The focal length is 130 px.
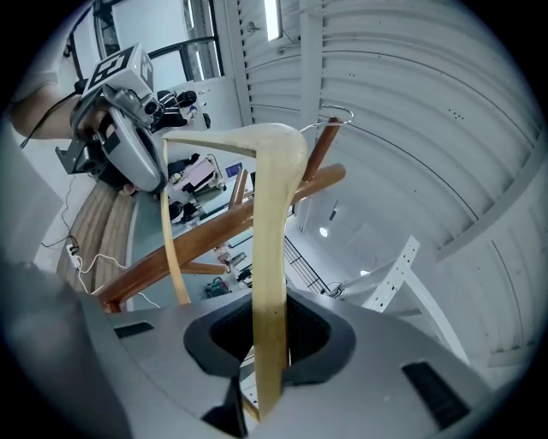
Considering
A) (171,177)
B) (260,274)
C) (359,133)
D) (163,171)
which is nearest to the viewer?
(260,274)

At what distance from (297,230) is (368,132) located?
4829 millimetres

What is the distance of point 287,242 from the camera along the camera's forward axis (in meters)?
5.46

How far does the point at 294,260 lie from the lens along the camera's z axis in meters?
5.26

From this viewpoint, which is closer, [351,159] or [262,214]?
[262,214]

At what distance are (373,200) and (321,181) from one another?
1.42 meters

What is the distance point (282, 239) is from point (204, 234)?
3.56 inches

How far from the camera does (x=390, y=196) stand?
3.255ft

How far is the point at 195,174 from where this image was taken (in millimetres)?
2107

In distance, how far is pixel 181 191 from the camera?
2.34 meters

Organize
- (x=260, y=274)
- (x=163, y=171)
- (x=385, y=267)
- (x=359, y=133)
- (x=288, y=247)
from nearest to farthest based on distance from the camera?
(x=260, y=274) < (x=163, y=171) < (x=385, y=267) < (x=359, y=133) < (x=288, y=247)

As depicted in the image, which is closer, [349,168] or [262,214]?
[262,214]

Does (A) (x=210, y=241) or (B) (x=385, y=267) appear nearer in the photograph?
(A) (x=210, y=241)

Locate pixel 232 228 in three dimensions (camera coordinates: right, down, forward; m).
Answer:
(-0.047, 0.009, 0.140)

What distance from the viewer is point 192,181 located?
2190 millimetres

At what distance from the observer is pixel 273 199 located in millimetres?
96

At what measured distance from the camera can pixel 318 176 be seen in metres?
0.19

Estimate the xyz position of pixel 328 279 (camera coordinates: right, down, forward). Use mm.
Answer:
(2061, 2253, 4511)

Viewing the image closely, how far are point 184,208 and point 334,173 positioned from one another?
324.5cm

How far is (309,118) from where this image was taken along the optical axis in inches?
51.01

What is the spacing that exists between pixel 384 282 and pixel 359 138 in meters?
1.32

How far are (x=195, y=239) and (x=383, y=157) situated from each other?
1.43 meters

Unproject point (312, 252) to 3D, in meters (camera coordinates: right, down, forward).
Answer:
(1.527, 1.312, 5.074)
